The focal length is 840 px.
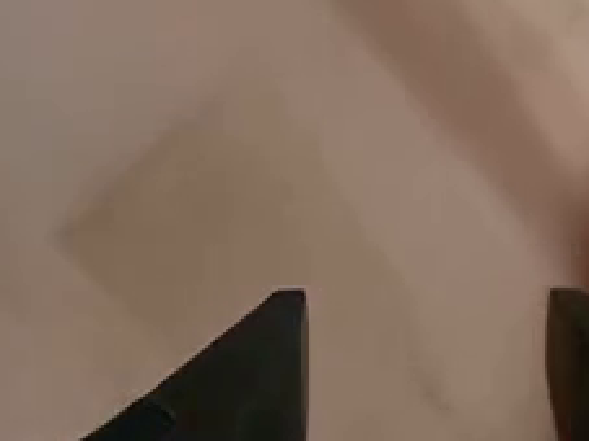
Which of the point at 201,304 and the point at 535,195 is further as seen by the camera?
the point at 535,195

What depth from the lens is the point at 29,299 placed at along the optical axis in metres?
0.15

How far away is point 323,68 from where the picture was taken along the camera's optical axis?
0.16 meters

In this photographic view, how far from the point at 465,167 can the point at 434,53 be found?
2.6 cm

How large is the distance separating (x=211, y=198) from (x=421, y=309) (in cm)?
5.4

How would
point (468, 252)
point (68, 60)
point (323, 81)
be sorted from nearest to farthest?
point (68, 60) < point (323, 81) < point (468, 252)

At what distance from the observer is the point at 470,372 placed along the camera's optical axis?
0.19m

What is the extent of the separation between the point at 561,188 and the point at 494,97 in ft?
0.10

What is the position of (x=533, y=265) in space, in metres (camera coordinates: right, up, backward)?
(0.055, -0.010, -0.192)

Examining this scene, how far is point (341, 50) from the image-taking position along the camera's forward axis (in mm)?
163

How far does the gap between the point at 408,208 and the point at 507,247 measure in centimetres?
2.9

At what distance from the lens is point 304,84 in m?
0.16

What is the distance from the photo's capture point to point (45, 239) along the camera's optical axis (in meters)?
0.15

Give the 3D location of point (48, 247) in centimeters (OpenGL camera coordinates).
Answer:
(-4.1, -0.4, -14.6)

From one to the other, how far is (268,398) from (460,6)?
0.12 meters

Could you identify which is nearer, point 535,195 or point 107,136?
point 107,136

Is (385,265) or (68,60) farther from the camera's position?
(385,265)

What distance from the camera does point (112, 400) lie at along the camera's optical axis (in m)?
0.15

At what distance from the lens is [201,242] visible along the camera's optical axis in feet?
0.52

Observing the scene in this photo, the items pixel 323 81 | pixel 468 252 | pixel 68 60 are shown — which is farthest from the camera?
pixel 468 252

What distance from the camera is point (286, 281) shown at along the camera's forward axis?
166mm

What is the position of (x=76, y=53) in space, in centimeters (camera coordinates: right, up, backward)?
(-3.6, 2.8, -14.3)
